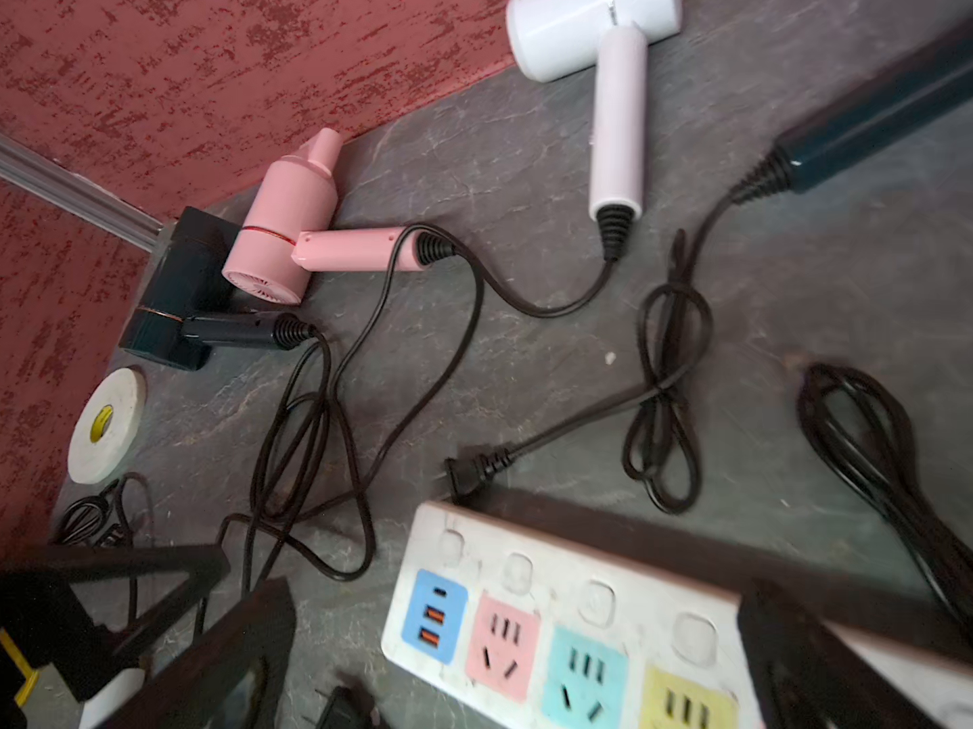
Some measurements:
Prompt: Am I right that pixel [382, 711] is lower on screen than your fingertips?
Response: yes

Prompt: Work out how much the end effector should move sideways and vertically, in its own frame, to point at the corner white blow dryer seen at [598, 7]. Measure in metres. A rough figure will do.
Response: right: 0.05 m, up: 0.14 m

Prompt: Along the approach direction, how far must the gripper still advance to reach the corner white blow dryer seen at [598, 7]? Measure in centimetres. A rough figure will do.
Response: approx. 31 cm

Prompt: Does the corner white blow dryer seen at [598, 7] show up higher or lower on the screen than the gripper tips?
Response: higher

